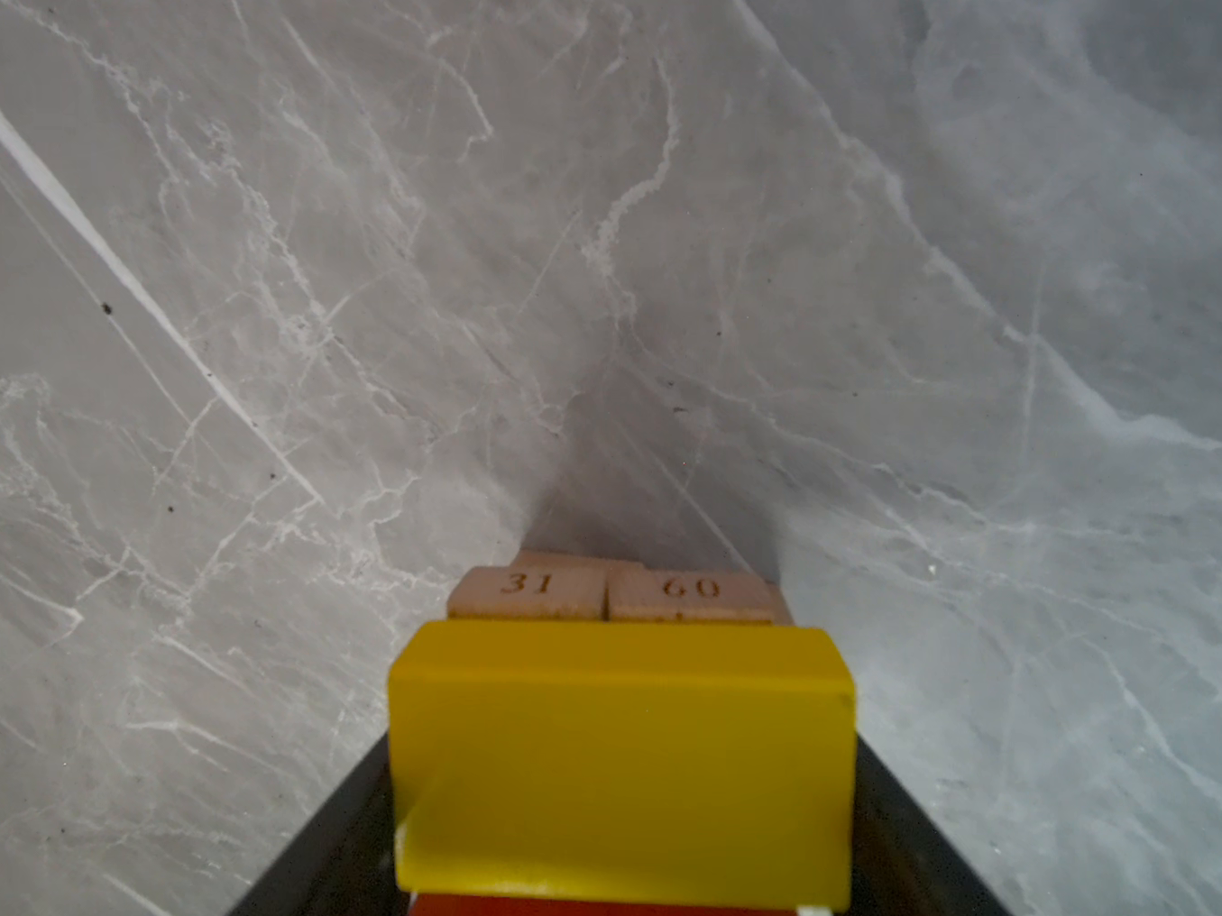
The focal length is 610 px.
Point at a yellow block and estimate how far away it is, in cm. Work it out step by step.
Location: (618, 759)
Opposite edges: (390, 753), (853, 770)
Size in pixels = √((853 − 390)² + (770 − 753)²) = 463 px
Real size ≈ 6.0 cm
Distance from the camera = focal length × real size ÷ size in pixels = 610 × 6.0 ÷ 463 = 7.9 cm
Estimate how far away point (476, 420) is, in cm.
13.7
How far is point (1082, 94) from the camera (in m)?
0.120
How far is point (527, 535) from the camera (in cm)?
13.9
